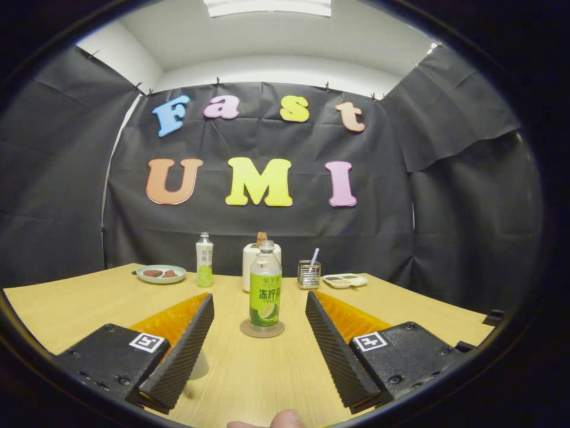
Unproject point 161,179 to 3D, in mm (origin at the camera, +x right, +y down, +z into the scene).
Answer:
(-655, -221, 855)

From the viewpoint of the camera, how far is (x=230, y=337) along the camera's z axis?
0.952 feet

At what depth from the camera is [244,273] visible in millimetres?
599

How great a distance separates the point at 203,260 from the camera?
1.953 feet

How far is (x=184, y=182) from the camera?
0.884 meters

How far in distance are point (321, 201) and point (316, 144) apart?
386mm

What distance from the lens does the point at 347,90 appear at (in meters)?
1.115

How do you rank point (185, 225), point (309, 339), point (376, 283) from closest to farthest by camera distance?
point (309, 339)
point (376, 283)
point (185, 225)

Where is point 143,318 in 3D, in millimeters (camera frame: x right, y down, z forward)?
(-306, 272, 271)

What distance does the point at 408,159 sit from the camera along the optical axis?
0.974m

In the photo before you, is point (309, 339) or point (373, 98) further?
point (373, 98)

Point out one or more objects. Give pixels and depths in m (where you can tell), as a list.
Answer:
- mesh holder (309, 274)
- small tray (345, 280): 0.681 m
- plate (161, 274)
- coaster (262, 330): 0.323 m
- white container (252, 264)

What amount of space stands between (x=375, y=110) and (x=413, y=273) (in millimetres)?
1278

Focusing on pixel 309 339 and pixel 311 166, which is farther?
pixel 311 166

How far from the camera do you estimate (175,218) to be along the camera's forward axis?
84.5 cm

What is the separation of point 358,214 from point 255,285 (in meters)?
0.807

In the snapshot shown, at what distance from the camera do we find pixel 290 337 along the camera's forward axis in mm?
308

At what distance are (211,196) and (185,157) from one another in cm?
31.0
